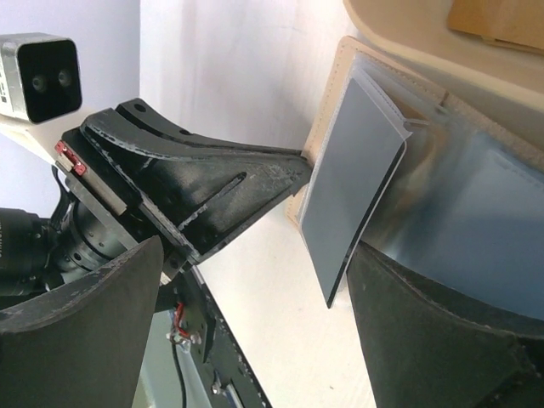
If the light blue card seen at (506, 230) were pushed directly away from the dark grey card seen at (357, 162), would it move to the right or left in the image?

right

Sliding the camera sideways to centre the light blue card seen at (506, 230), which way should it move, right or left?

right

